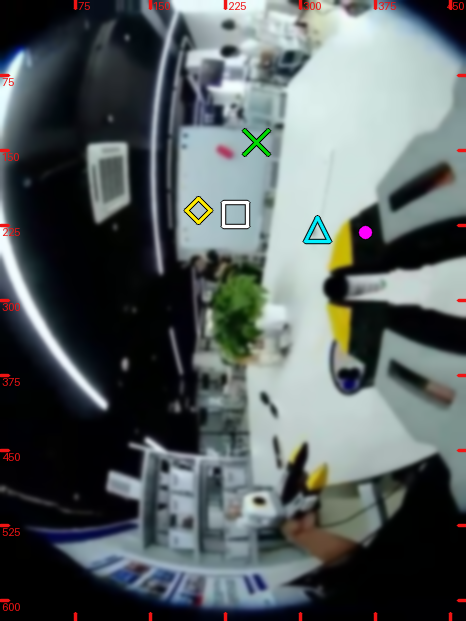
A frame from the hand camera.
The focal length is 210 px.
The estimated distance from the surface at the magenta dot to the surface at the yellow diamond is 141.2 cm.
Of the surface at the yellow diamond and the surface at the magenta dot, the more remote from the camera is the surface at the yellow diamond.
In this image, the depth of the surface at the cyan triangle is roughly 53.4 cm.
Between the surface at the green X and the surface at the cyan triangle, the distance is 94.0 cm.
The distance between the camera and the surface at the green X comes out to 103.5 cm.
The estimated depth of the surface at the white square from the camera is 135.4 cm.
